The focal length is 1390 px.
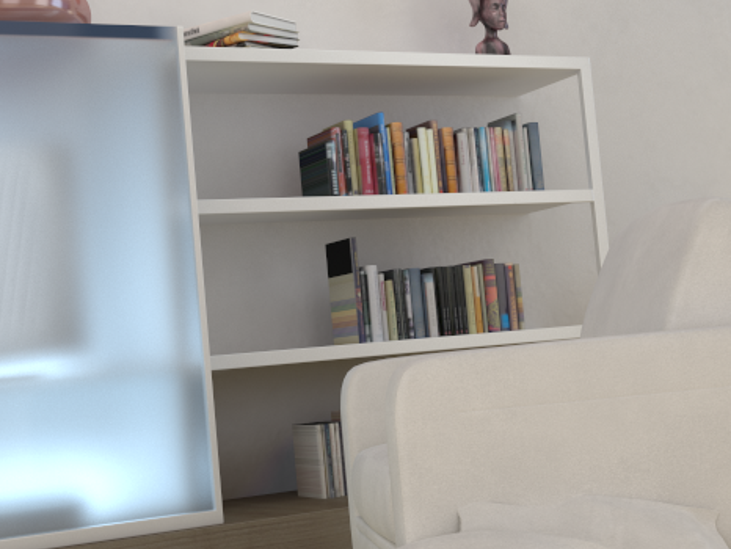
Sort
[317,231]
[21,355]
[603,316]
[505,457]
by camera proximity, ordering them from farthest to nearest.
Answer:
[317,231]
[21,355]
[603,316]
[505,457]

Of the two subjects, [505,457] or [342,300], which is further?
[342,300]

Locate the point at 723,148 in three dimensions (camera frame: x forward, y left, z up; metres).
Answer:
(5.69, -1.47, 0.52)

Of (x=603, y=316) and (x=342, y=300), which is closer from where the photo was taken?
(x=603, y=316)

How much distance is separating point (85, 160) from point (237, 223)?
0.97m

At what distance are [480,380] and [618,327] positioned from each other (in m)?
0.58

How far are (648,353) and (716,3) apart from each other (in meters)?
3.51

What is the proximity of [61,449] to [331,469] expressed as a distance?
0.96 m

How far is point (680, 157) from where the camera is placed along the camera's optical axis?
5.58 meters

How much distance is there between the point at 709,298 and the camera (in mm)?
2782

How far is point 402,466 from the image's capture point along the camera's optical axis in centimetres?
254

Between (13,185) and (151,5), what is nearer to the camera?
(13,185)

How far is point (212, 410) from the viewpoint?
12.6 ft

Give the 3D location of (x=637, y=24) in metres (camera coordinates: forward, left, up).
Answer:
(5.55, -1.09, 1.00)

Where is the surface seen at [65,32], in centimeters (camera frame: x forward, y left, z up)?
(376, 81, 66)

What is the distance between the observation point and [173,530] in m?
3.77

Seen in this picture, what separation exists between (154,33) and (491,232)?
5.64 feet

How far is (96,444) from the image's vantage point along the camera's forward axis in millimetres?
3696

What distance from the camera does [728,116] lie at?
5.72 meters

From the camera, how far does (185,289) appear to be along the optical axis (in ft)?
12.6

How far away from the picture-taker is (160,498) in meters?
3.76

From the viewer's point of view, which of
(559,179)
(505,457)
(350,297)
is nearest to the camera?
(505,457)

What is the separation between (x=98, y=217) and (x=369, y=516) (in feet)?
4.23
